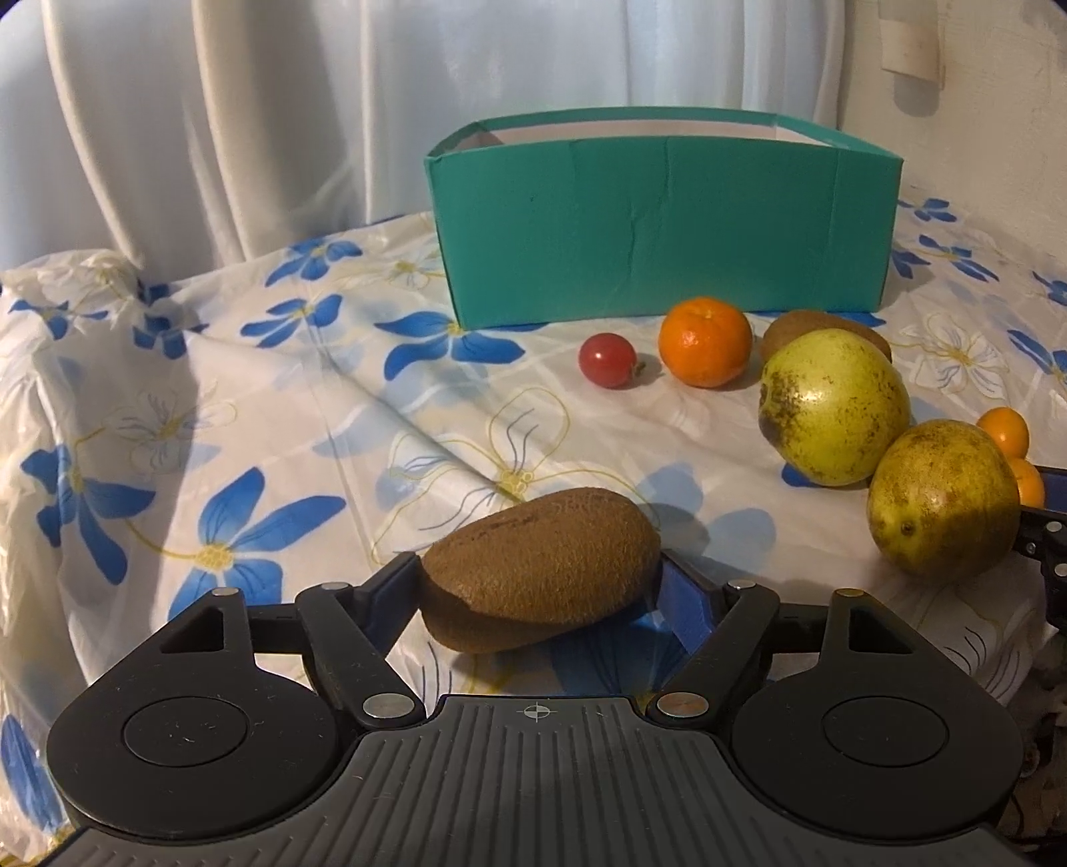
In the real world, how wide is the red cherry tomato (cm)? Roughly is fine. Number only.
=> 3
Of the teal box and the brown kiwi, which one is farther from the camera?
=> teal box
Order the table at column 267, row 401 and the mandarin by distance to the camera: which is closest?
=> mandarin
